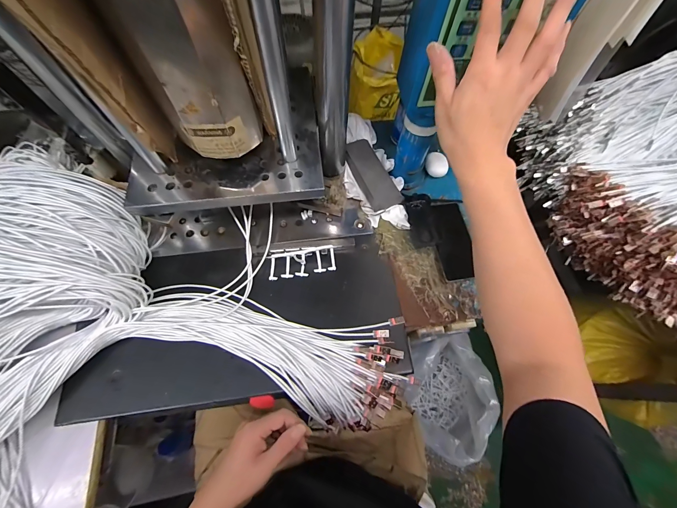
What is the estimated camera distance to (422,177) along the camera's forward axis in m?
0.60

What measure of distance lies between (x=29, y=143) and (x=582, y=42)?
0.85 metres

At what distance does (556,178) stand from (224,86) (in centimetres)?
68.7

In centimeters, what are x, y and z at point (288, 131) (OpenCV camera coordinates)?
(-6.9, -16.7, 39.2)

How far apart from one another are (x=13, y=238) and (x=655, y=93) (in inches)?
44.63

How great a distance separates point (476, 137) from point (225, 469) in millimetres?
490

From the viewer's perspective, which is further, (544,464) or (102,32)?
(102,32)

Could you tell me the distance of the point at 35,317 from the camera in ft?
1.50

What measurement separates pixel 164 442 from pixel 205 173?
0.85 metres

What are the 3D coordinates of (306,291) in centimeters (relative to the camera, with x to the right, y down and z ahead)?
(-5.8, 6.8, 52.1)

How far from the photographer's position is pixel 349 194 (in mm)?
567

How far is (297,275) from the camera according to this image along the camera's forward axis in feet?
1.73

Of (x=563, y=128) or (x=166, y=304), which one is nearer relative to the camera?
(x=166, y=304)

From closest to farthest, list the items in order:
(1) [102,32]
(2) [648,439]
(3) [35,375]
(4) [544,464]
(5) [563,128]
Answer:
1. (4) [544,464]
2. (1) [102,32]
3. (3) [35,375]
4. (5) [563,128]
5. (2) [648,439]

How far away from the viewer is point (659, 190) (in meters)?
0.52

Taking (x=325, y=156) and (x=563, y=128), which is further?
(x=563, y=128)

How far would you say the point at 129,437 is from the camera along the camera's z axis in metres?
1.03

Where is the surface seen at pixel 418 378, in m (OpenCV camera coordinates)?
(0.220, 0.342, 0.792)

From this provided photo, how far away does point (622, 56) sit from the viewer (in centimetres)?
108.3

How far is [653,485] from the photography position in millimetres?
1094

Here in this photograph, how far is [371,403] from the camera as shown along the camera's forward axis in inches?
17.80

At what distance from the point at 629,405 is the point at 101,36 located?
1.28m

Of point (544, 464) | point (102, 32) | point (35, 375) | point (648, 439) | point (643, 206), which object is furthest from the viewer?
point (648, 439)
